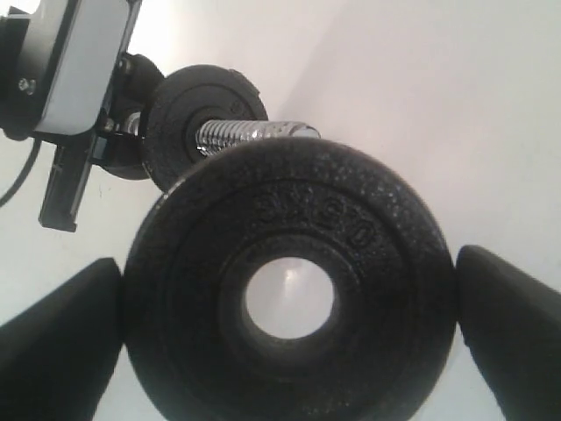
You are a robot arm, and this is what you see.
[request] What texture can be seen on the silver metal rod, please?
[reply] Screw threads.
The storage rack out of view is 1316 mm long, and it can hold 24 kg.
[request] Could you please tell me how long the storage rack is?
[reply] 1316 mm
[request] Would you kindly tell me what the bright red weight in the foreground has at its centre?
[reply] The weight is black, not red; it has a round hole.
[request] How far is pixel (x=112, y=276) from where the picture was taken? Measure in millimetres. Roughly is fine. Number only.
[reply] 94
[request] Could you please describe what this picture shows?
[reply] A black weight plate with a hole in its centre is held between two dark gripper fingers above a pale surface, with a threaded metal bar carrying another black disc and some mounted equipment behind it.
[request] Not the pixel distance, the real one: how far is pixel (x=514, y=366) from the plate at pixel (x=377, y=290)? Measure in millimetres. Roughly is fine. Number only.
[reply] 29
